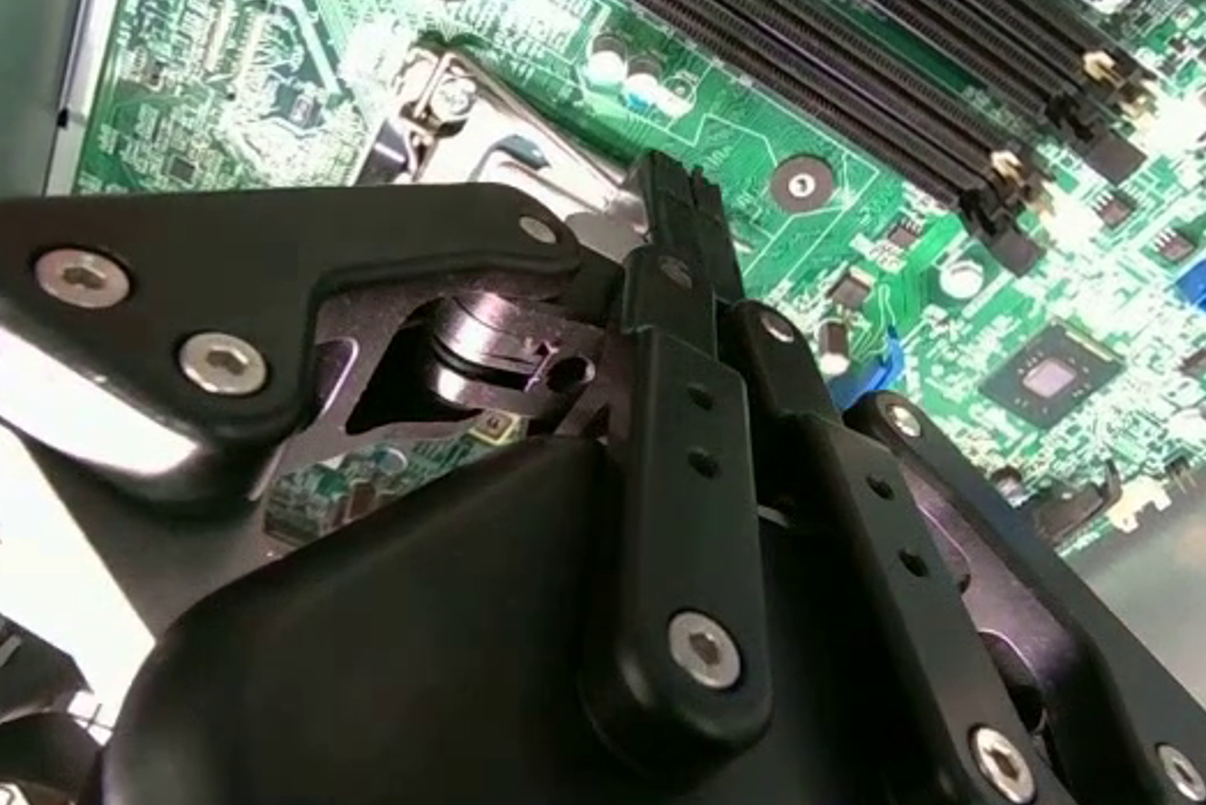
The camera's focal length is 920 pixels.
**Question:** the chip @ (1061,365) how wide
**Answer:** 22 mm

